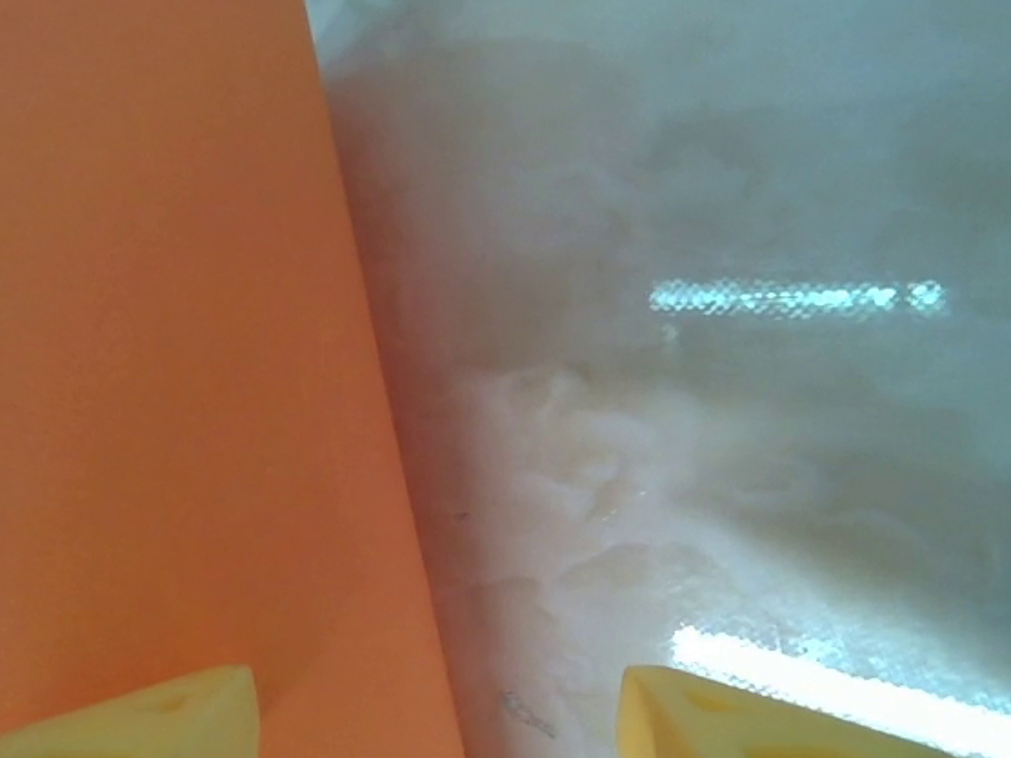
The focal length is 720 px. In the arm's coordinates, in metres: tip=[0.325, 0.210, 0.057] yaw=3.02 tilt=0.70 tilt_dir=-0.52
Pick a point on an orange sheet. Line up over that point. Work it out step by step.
Orange sheet: pixel (130, 477)
Spot straight below the gripper: (597, 581)
Gap right in the picture ≈ -0.032 m
Gap up in the picture ≈ 0.030 m
Picture right, in the arm's axes = (cos(yaw), sin(yaw)) = (cos(3.02), sin(3.02)) = (-0.993, 0.121)
Picture up, in the arm's axes = (-sin(yaw), cos(yaw)) = (-0.121, -0.993)
Move = gap right · picture right + gap up · picture up = -0.032 · (-0.993, 0.121) + 0.030 · (-0.121, -0.993) = (0.028, -0.034) m
Goal = tip + move = (0.325, 0.210) + (0.028, -0.034) = (0.353, 0.176) m
Distance to move = √(0.028² + (-0.034)²) = 0.044 m
Lined up before the move (within 0.02 m)? 0.044 ≥ 0.02, so no
